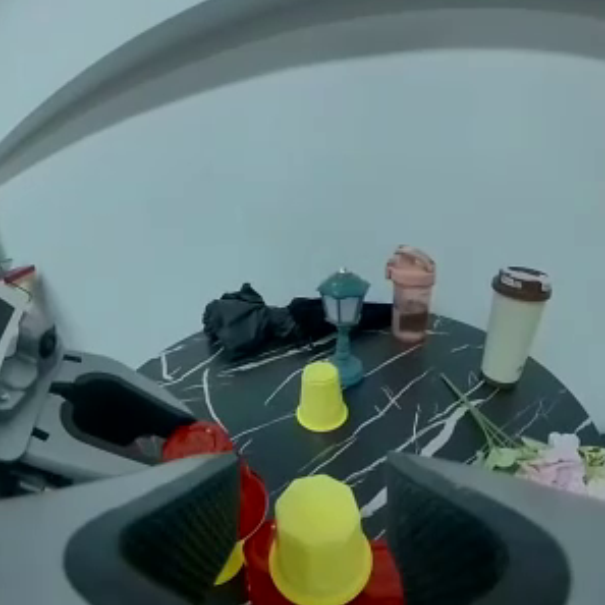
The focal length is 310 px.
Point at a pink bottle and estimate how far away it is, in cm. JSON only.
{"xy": [410, 269], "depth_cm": 56.6}
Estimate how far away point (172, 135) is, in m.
0.845
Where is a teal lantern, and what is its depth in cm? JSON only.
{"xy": [343, 292], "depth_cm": 43.7}
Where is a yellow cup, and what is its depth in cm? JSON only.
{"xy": [320, 410], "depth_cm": 40.5}
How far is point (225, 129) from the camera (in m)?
0.773
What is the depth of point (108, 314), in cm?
138.3
